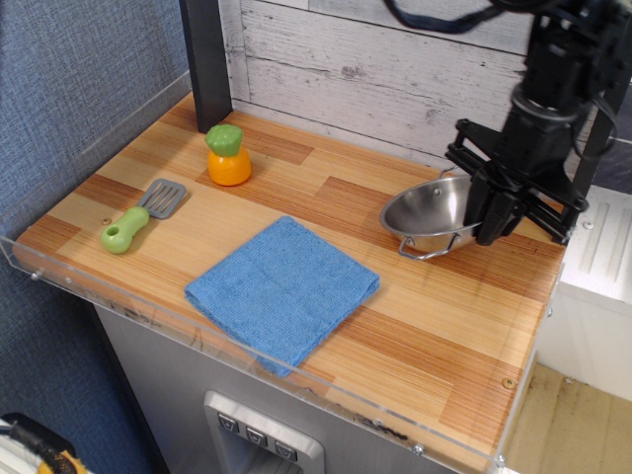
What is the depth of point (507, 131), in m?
0.37
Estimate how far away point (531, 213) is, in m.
0.38
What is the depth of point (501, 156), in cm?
37.9
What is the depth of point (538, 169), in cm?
37.5
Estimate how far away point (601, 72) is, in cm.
32.0
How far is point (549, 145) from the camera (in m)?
0.36
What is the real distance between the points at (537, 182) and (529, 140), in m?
0.03
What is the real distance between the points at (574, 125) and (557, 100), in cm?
4.0
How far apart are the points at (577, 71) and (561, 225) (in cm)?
9.7
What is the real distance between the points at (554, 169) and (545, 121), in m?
0.05
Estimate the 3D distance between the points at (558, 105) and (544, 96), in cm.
0.9
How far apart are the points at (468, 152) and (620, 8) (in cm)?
14.0
